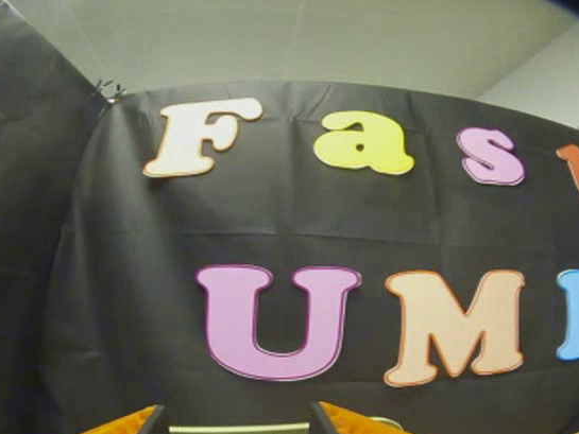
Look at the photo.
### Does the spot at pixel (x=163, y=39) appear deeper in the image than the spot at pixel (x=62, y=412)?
Yes

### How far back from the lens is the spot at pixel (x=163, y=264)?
67.5cm

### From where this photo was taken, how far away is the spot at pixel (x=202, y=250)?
68.4cm

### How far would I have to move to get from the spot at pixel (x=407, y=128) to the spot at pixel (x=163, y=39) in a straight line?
133.2cm

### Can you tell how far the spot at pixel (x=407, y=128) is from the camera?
77.7cm

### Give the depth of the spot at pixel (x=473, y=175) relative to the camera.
71.8cm

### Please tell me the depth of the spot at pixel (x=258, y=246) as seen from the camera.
68.0cm

